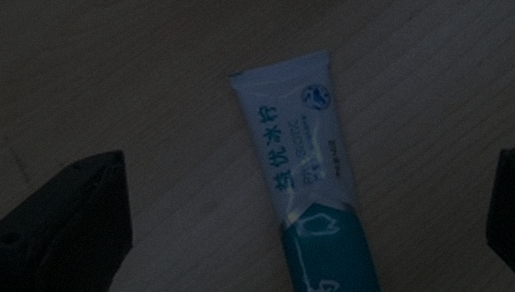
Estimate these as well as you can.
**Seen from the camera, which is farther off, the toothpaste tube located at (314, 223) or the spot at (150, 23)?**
the spot at (150, 23)

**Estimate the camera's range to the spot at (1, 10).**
23.5 cm

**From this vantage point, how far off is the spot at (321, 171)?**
17.4 cm

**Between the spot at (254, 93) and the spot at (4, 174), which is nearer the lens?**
the spot at (254, 93)

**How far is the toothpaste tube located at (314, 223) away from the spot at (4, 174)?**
16.7 cm

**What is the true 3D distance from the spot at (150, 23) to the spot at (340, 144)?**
11.6 cm

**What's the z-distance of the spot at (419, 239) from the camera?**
17.7 cm

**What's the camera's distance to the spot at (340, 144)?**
17.9 cm

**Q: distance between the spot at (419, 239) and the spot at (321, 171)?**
5.2 cm

